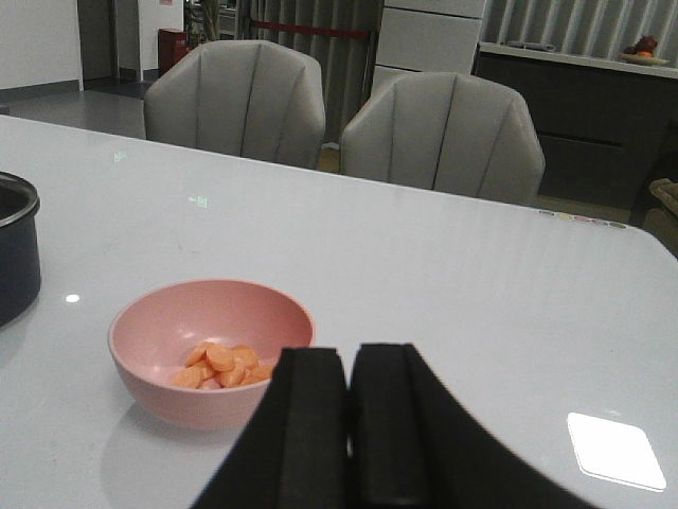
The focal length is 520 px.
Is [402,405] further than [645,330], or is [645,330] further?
[645,330]

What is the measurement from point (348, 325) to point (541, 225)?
1.502 feet

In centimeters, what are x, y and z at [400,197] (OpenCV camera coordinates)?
(10.6, -7.2, 84.9)

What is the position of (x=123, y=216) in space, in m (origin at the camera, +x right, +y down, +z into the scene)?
(-0.260, -0.031, 0.641)

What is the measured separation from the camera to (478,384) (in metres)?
0.43

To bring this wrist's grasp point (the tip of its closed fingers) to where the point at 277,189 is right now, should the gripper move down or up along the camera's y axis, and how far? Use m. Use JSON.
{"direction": "up", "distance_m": 0.114}

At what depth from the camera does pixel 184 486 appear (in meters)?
0.30

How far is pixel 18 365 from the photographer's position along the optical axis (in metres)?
0.38

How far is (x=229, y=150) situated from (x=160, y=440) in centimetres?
118.2

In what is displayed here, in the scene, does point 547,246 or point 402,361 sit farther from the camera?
point 547,246

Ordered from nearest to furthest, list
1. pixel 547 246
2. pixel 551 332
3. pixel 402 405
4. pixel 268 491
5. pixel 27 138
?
pixel 268 491 → pixel 402 405 → pixel 551 332 → pixel 547 246 → pixel 27 138

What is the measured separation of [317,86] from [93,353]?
3.465 feet

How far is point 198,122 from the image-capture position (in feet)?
4.62

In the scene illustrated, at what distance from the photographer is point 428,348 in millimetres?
464

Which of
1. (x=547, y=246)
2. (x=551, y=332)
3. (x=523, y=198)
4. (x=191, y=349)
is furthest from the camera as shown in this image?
(x=523, y=198)

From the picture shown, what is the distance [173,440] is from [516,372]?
28.1 centimetres

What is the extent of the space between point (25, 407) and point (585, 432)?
390 millimetres

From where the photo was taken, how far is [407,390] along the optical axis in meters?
0.09

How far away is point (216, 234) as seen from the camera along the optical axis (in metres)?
0.63

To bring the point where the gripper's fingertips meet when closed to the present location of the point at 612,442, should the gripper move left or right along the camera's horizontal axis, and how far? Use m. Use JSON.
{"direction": "right", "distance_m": 0.198}

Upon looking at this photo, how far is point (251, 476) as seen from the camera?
0.07 metres

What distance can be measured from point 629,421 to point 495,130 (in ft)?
3.10

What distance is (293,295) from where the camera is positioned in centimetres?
52.1

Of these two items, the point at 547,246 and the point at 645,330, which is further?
the point at 547,246

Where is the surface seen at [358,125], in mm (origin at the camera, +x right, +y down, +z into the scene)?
(54, -278, 1245)

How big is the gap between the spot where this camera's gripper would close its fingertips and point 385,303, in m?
0.41

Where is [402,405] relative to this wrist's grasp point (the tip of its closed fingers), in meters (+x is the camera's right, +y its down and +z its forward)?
(0.008, -0.004, -0.026)
